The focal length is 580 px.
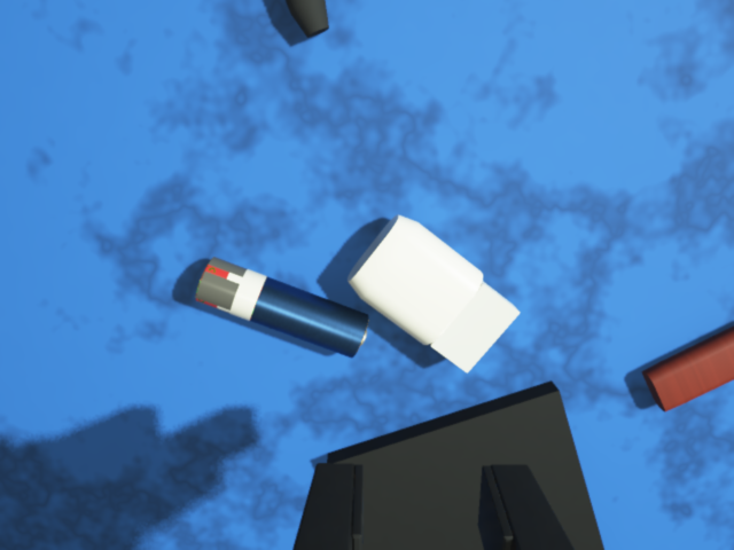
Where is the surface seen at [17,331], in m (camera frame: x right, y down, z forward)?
(-0.110, 0.018, 0.181)

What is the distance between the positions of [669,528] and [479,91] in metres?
0.167

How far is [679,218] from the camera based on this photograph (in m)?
0.177

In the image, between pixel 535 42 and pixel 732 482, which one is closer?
pixel 535 42

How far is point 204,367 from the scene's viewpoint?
0.608 ft

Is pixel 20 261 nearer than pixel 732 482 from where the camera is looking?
Yes

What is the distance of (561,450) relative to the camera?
0.188 m

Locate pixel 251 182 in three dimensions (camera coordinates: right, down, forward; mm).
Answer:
(-34, -27, 171)

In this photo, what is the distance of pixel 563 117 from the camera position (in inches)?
6.64

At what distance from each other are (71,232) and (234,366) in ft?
0.210

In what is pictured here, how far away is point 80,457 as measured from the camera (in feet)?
0.631

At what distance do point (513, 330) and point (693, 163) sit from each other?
0.074 meters

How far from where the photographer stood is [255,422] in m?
0.191

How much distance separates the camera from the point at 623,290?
0.599 feet

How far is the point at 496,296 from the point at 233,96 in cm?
9.5

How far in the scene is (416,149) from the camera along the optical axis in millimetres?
170

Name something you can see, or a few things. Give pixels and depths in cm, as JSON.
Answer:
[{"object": "battery", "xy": [282, 307], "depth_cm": 16.7}, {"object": "USB stick", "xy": [692, 371], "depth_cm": 18.2}, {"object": "plug", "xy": [431, 292], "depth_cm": 16.5}, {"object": "tile", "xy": [445, 472], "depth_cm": 18.9}]
